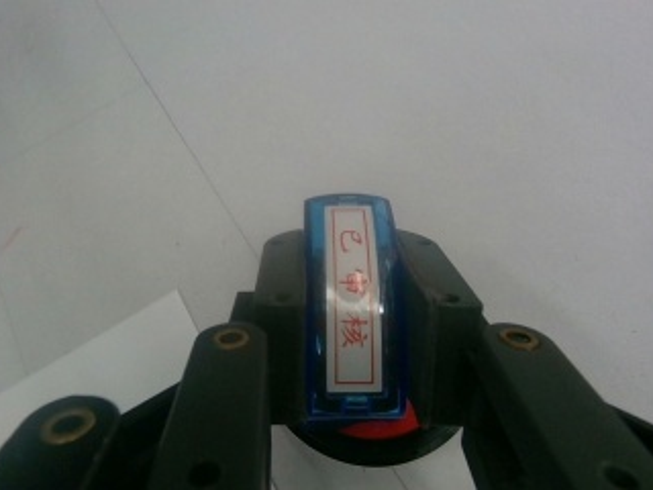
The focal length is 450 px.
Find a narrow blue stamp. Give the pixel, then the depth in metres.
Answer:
[352, 327], 0.086 metres

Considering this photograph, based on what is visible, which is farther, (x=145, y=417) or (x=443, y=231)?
(x=443, y=231)

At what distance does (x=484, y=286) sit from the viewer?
0.15 m

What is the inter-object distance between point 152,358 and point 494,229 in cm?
12.9

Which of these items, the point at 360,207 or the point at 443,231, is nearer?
the point at 360,207

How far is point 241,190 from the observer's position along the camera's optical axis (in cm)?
17.5

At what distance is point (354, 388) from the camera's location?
85mm

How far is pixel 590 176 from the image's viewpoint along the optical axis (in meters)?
0.16

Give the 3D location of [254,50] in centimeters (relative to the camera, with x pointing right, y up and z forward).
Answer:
(-3.4, 9.0, 20.4)

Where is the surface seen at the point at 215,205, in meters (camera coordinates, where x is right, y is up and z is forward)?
(-0.044, 0.016, 0.174)

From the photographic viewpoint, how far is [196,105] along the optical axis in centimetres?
19.4

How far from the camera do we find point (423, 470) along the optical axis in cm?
13.2

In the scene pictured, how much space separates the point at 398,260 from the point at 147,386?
0.341 ft

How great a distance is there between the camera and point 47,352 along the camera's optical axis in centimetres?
15.6

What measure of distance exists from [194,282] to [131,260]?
0.093ft

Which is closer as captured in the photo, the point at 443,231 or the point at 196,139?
the point at 443,231

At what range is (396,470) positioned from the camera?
0.13 meters

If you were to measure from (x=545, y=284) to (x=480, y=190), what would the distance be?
1.58 inches
